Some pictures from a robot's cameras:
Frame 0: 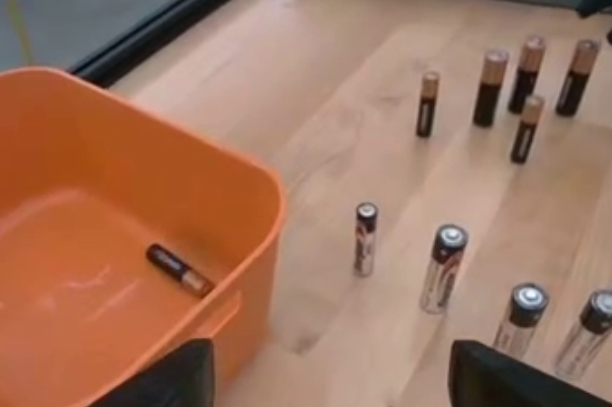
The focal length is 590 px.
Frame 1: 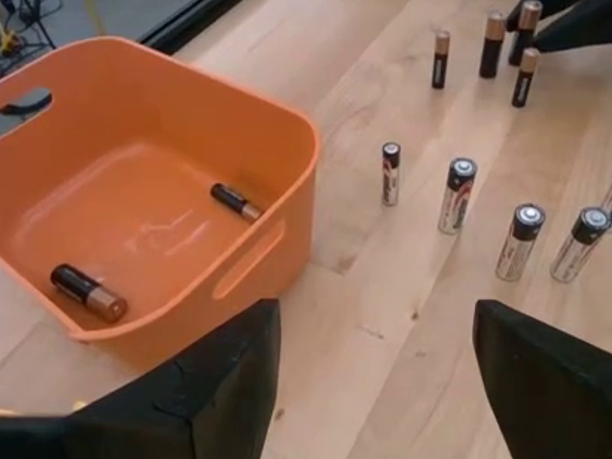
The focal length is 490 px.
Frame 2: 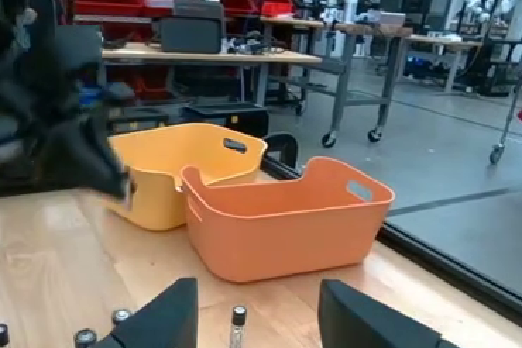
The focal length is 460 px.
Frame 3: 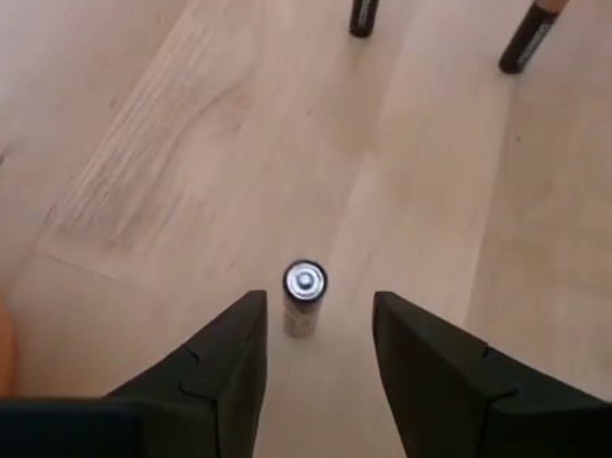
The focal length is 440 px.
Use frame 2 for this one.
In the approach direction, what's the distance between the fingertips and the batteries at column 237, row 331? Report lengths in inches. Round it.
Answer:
8 inches
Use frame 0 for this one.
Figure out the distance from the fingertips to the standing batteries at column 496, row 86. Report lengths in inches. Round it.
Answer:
12 inches
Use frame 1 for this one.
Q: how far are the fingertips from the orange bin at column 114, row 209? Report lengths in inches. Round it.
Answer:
10 inches
